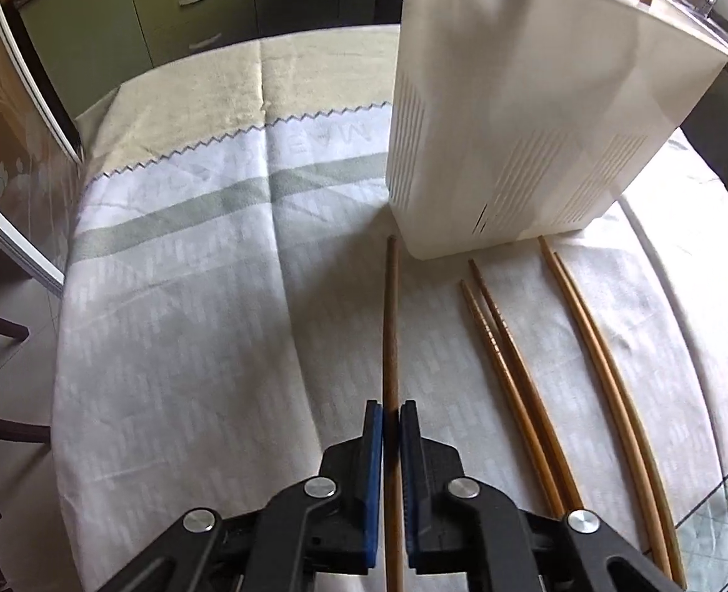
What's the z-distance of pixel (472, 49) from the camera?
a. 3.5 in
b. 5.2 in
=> a
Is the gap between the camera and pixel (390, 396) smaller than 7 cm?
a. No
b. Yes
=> a
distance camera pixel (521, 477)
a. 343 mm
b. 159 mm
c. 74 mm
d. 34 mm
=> b
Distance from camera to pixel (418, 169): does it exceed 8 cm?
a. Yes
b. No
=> a
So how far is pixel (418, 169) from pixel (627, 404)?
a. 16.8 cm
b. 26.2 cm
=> a
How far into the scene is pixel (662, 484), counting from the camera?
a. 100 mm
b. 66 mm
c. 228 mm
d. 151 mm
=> d
